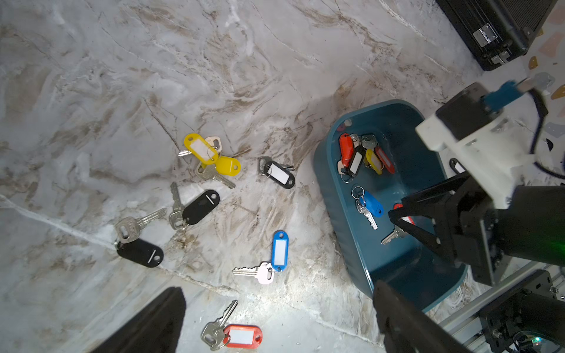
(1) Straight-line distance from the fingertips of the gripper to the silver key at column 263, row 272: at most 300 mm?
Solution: Yep
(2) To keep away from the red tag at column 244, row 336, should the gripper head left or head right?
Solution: Right
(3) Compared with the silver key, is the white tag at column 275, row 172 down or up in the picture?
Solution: Up
